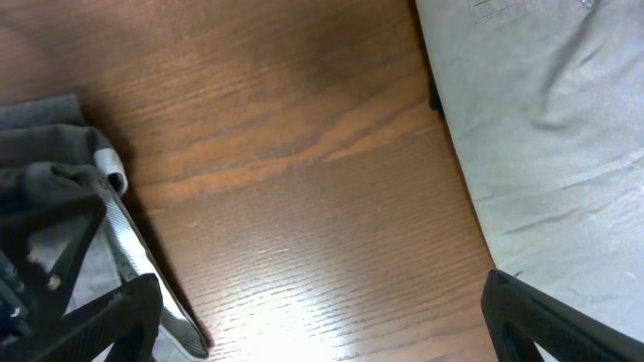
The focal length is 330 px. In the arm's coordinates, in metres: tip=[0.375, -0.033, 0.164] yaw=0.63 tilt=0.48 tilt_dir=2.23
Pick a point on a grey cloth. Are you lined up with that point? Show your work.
Grey cloth: at (537, 59)
Where the gripper would land: (322, 232)
Offset right in the picture ≈ 0.151 m
Offset up in the picture ≈ 0.127 m
Picture right, in the arm's axes = (cos(yaw), sin(yaw)) = (cos(0.63), sin(0.63)) = (0.808, 0.589)
Picture up, in the arm's axes = (-sin(yaw), cos(yaw)) = (-0.589, 0.808)
Move = offset right · picture right + offset up · picture up = 0.151 · (0.808, 0.589) + 0.127 · (-0.589, 0.808) = (0.047, 0.192) m
New position = tip + move = (0.375, -0.033) + (0.047, 0.192) = (0.422, 0.159) m
Length of the move = √(0.047² + 0.192²) = 0.198 m
Lined up (within 0.02 m)? 0.198 ≥ 0.02, so no
